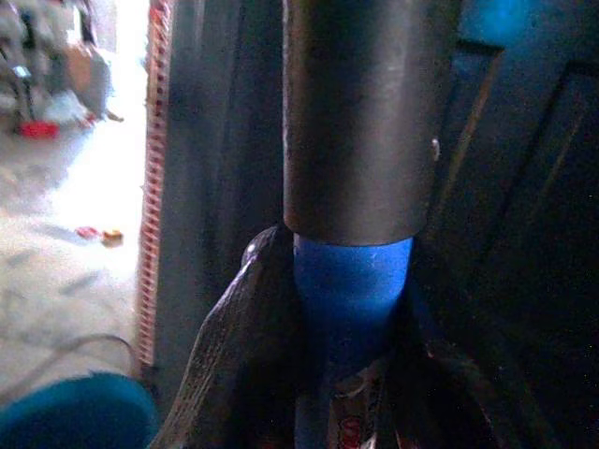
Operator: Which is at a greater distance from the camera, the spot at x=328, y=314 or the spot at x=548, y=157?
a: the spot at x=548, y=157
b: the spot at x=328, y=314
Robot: a
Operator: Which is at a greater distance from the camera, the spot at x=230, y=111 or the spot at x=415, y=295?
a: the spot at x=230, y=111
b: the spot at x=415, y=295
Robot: a
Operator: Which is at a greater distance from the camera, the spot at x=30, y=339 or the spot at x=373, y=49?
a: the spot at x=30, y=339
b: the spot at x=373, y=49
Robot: a
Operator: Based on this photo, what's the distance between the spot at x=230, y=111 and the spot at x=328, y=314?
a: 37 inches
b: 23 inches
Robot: b
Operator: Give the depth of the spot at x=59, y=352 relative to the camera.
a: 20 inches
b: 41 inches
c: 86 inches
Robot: b
